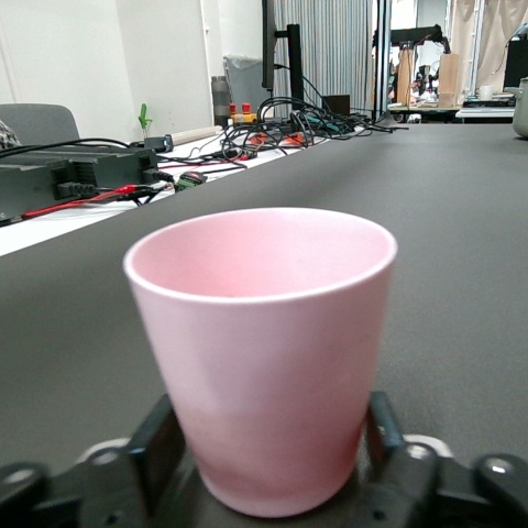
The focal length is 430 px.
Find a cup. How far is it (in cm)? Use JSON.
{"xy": [262, 301], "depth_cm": 9.1}
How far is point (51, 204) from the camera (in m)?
0.541
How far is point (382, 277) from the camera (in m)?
0.108
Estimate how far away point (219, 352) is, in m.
0.098
